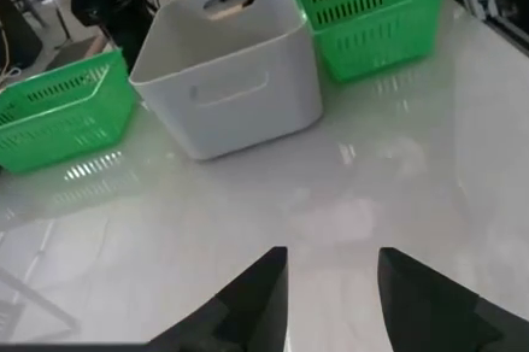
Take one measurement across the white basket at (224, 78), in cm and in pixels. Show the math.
Physical size ≈ 12.5 cm
Opposite edges: (144, 99), (309, 36)
Size in the image = √((309 − 144)² + (99 − 36)²) = 177 px
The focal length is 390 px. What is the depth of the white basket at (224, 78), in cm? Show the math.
Distance = focal length × physical size ÷ size in the image = 390 × 12.5 ÷ 177 = 27.5 cm
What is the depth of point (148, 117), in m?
0.42
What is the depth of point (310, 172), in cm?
28.4
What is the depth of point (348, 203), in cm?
25.3
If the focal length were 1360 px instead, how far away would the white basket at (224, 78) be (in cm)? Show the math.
Distance = focal length × physical size ÷ size in the image = 1360 × 12.5 ÷ 177 = 96.0 cm
